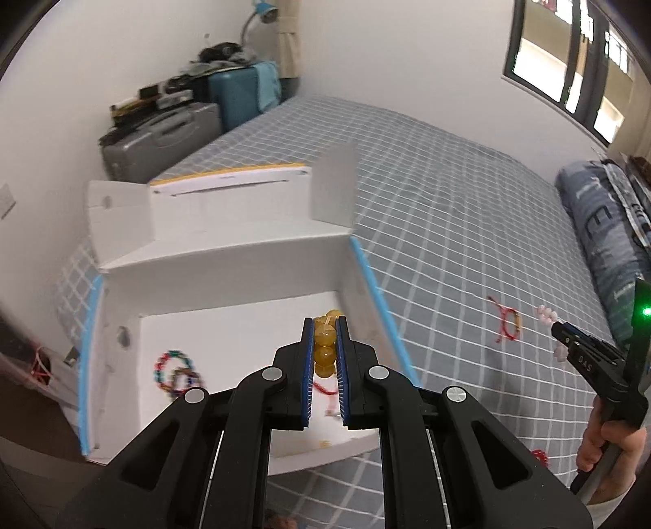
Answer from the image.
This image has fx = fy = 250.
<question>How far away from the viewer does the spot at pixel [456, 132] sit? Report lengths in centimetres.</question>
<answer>92.0 centimetres.</answer>
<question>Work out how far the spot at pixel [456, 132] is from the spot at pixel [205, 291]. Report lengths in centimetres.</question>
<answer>118.6 centimetres.</answer>
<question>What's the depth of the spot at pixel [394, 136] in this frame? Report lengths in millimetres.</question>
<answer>859 millimetres.</answer>
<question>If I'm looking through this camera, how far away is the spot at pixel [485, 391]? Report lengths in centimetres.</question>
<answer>28.9 centimetres.</answer>
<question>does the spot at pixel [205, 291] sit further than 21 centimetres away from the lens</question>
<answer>Yes.</answer>
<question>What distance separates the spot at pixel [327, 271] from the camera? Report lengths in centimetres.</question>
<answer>34.5 centimetres.</answer>
